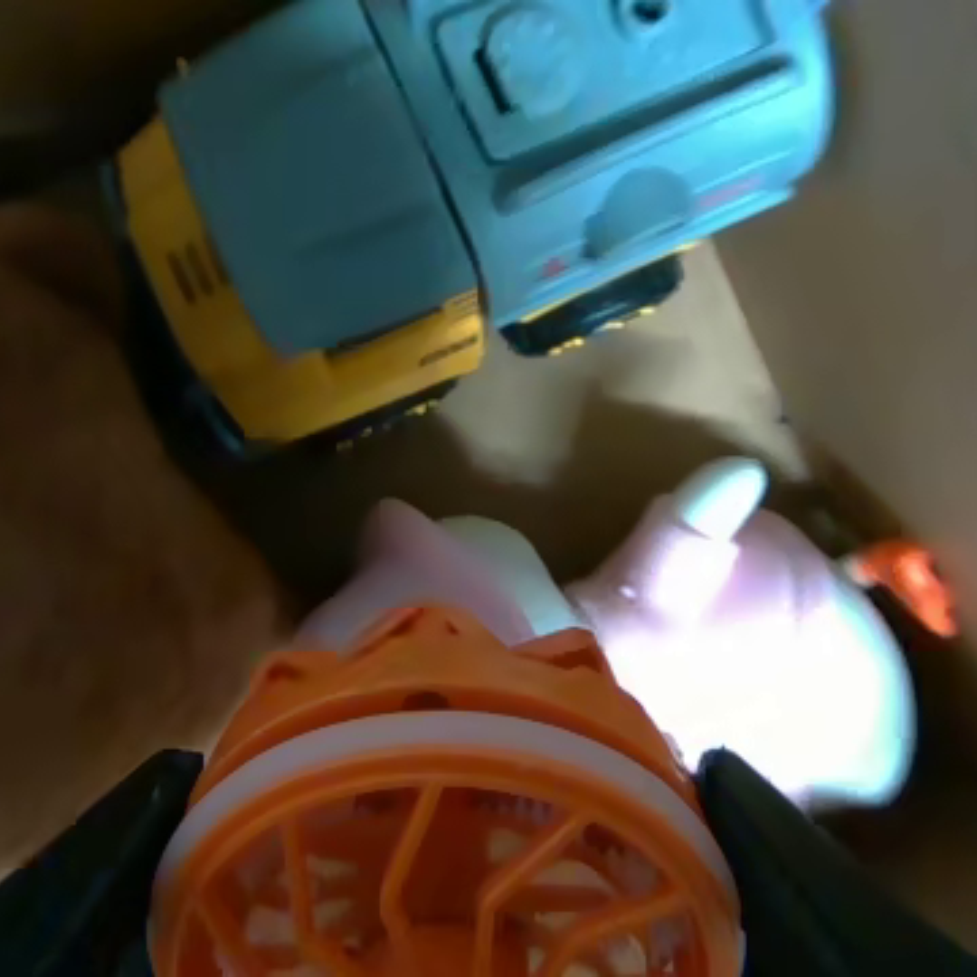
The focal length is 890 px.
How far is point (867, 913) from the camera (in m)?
0.058
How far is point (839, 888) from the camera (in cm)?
6.1
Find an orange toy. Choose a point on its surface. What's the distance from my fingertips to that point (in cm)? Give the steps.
Where the fingertips would meet: pixel (421, 802), depth ≈ 9.5 cm
Orange toy: pixel (443, 826), depth ≈ 7.0 cm
Ahead = object depth - fingertip depth = 7.0 - 9.5 = -2.5 cm
Right of the fingertips ≈ 0.2 cm
Down from the fingertips ≈ -0.7 cm
Straight-line distance = sqrt(ahead^2 + right^2 + down^2) = sqrt((-2.5)^2 + 0.2^2 + (-0.7)^2) = 2.6 cm
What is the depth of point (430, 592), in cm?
12.2
